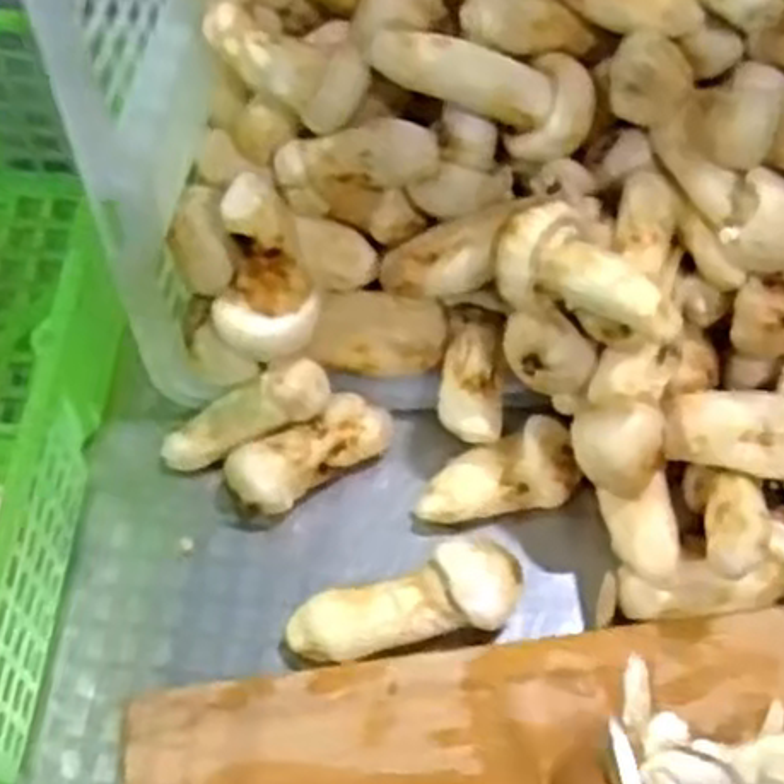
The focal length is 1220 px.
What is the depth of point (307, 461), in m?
0.538
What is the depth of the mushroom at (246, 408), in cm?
54.6
